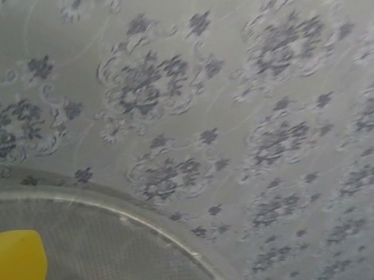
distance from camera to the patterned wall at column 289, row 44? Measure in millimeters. 235 mm
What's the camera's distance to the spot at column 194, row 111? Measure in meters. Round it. 0.26 m
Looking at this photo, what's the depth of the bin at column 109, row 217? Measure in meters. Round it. 0.26 m
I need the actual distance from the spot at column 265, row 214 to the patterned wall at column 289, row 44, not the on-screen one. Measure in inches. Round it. 7 in
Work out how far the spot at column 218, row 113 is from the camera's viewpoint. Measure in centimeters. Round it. 26 cm
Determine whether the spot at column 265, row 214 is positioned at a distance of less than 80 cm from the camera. yes
